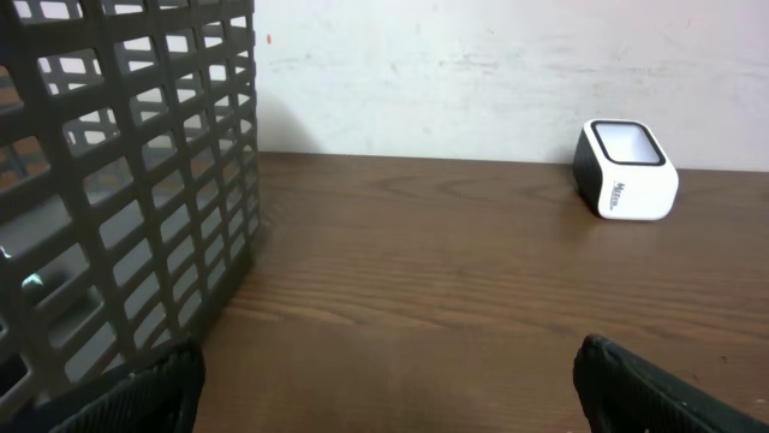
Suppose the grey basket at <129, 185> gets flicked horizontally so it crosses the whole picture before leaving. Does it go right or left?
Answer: Right.
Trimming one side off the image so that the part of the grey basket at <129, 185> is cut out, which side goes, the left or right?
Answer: Left.
